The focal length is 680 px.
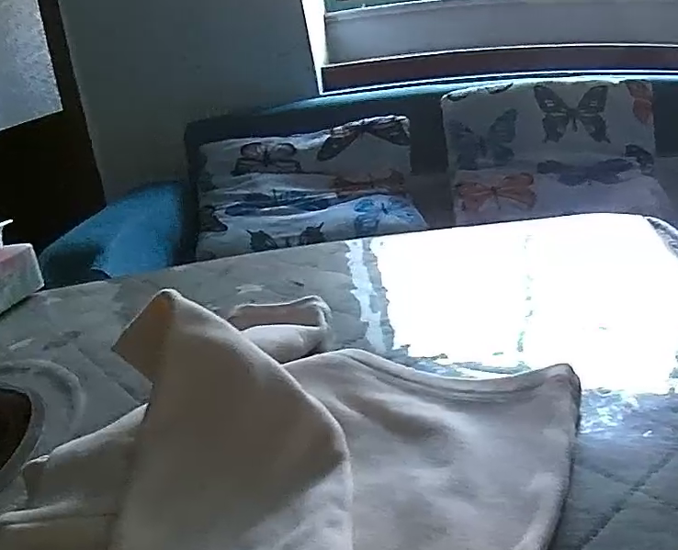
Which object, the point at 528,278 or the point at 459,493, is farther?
the point at 528,278

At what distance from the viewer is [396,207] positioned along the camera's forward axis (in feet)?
5.902

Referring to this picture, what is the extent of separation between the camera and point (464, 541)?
240 millimetres

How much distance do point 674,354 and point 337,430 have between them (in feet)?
0.685

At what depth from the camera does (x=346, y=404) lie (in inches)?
13.41

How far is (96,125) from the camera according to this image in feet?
7.132

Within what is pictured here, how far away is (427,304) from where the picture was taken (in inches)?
19.14

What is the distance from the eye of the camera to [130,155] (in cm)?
219.3

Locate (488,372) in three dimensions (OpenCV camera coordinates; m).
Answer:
(0.085, 0.053, 0.378)

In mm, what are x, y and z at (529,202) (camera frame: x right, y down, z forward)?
(502, -205, 1766)

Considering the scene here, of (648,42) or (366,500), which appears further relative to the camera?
(648,42)

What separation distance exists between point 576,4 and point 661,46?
0.385 metres

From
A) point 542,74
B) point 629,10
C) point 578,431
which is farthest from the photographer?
point 629,10

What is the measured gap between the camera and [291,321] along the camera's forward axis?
1.546 ft

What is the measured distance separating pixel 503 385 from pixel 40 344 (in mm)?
397

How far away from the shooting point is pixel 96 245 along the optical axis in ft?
4.760

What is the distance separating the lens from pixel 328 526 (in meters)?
0.248

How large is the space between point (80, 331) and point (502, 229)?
1.286ft

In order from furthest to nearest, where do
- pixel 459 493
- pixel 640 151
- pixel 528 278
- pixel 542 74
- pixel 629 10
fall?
pixel 629 10 > pixel 542 74 > pixel 640 151 > pixel 528 278 > pixel 459 493

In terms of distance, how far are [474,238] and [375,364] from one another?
28.5cm

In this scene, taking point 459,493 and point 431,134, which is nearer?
point 459,493

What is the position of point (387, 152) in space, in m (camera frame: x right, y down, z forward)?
(0.135, -0.347, 1.906)

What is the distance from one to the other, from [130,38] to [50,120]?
530 mm
